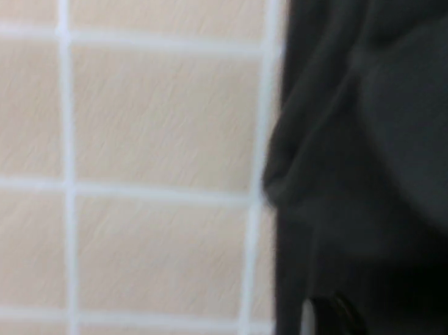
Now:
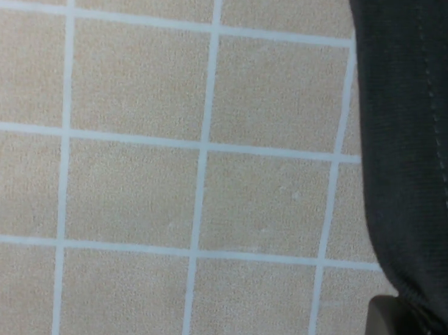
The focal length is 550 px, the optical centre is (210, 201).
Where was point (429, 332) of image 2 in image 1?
on the gripper
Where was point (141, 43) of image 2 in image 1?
out of view
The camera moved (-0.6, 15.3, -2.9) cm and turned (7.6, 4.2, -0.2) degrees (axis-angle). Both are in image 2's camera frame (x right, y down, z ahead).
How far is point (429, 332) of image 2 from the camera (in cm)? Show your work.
In image 1: it moves with the camera, so can't triangulate
Estimated depth ≈ 9.6 cm
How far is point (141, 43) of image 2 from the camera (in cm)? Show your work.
In image 1: out of view, so can't triangulate
Estimated depth ≈ 18.4 cm
